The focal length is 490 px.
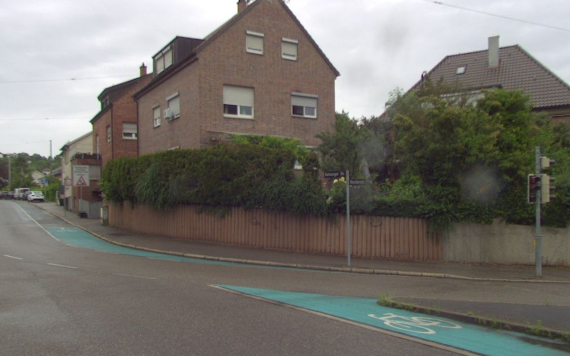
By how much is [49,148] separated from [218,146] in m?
63.4

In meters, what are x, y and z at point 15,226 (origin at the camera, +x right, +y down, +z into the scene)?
(-19.38, 3.39, 34.58)

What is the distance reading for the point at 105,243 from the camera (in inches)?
894

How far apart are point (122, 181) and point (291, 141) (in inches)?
344

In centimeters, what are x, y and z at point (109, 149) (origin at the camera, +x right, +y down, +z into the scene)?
(-1414, -222, 3936)

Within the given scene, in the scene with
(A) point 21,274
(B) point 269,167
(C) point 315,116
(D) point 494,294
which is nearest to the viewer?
(D) point 494,294

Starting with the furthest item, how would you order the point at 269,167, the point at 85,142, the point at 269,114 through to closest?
the point at 85,142
the point at 269,114
the point at 269,167

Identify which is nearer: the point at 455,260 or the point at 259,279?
the point at 259,279

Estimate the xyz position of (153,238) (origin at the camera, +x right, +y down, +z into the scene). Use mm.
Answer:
(-6430, 2841, 23604)

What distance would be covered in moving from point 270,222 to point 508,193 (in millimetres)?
8983

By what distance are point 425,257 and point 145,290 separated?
1184 cm

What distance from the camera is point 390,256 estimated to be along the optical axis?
60.7 ft

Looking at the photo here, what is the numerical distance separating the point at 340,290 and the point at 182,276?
14.2 feet

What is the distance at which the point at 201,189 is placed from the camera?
2095 centimetres

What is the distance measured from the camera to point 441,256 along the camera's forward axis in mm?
18345

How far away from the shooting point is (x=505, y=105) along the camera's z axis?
18960 mm

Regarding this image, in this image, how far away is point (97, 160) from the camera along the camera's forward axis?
42592 millimetres

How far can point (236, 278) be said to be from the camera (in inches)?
496

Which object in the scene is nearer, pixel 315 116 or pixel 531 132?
pixel 531 132

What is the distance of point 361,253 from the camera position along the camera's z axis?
1868cm

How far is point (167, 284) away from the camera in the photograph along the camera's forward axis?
35.5 ft

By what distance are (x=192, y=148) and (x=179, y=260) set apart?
9090 mm

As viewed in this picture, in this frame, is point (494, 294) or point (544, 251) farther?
point (544, 251)
